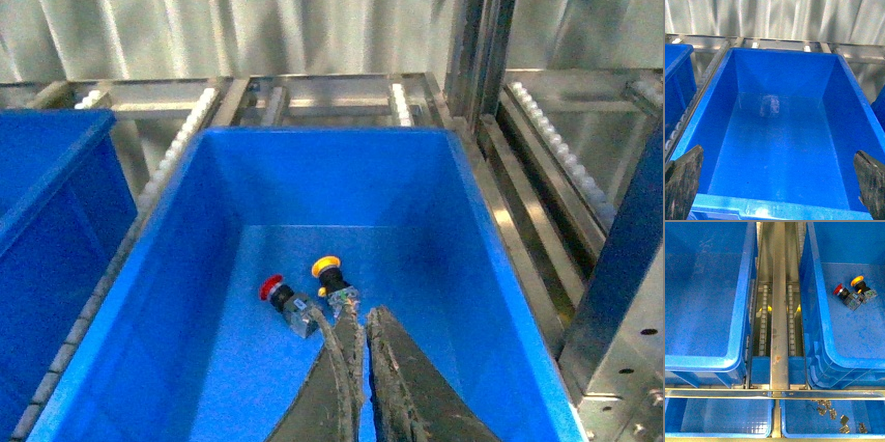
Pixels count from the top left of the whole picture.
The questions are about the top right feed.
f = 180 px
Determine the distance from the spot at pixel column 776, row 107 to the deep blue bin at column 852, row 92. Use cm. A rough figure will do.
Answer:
Roughly 26 cm.
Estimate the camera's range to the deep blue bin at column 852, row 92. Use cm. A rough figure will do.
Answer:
Roughly 47 cm.
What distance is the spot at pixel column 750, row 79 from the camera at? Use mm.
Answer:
Roughly 668 mm.
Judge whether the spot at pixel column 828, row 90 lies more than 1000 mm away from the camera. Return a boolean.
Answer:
False
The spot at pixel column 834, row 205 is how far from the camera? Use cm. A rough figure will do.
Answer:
Roughly 40 cm.
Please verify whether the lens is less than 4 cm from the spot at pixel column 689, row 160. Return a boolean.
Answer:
False
